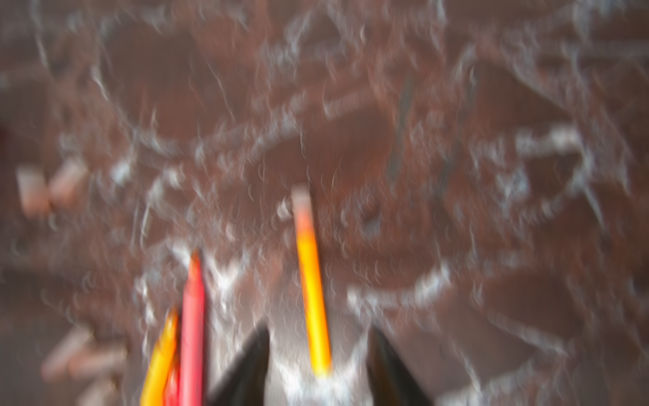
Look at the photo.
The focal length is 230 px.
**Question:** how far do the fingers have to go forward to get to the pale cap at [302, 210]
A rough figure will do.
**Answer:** Around 0.10 m

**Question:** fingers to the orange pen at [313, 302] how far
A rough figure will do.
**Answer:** Around 0.08 m

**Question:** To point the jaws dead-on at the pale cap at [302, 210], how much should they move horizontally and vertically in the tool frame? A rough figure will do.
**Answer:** 0.01 m left / 0.00 m up

